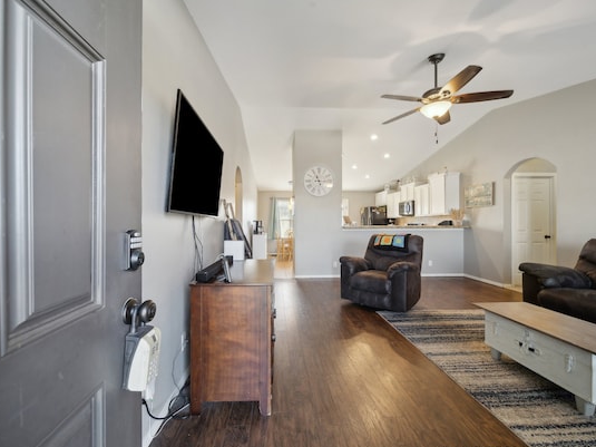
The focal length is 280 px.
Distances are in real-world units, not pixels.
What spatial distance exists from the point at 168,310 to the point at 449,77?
155 inches

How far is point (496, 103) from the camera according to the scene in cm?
477

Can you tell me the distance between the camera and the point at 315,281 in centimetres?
521

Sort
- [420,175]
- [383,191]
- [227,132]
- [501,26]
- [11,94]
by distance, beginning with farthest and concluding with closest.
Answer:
[383,191] > [420,175] > [227,132] > [501,26] > [11,94]

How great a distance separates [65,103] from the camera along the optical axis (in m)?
0.46

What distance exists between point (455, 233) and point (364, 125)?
2807 millimetres

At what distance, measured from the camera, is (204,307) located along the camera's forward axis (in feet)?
5.19

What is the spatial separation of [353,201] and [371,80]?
21.7 feet

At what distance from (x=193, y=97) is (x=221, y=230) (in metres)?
1.37

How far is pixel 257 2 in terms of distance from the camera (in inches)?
84.5

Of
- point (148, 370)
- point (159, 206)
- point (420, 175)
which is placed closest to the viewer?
point (148, 370)

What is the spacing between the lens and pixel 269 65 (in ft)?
10.0

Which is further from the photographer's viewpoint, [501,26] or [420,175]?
[420,175]

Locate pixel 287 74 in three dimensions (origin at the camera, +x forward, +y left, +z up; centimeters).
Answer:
(327, 12, 171)

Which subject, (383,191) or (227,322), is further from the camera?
(383,191)

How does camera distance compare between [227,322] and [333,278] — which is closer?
[227,322]

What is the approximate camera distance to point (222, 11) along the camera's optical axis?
2.19 meters

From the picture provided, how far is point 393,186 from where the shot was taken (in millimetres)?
8285

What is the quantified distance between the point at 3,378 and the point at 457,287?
5.49 meters

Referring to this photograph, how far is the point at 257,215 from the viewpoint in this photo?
31.9 ft

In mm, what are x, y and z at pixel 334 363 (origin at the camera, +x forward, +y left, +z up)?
(2189, -281, -1096)

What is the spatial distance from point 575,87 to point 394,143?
9.32 feet

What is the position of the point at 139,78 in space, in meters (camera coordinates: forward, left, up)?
(0.72, 0.41, 0.37)
